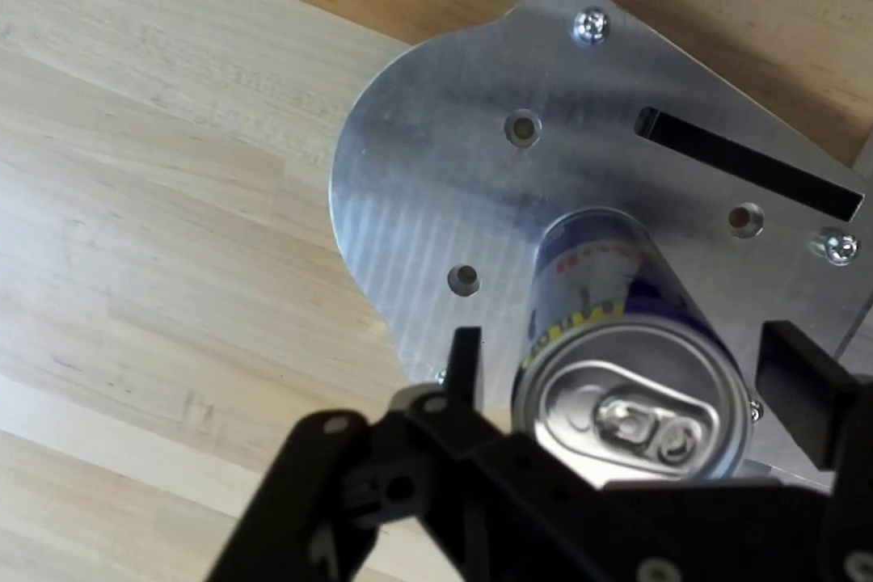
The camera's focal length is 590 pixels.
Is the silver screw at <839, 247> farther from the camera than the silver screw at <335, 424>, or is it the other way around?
The silver screw at <839, 247>.

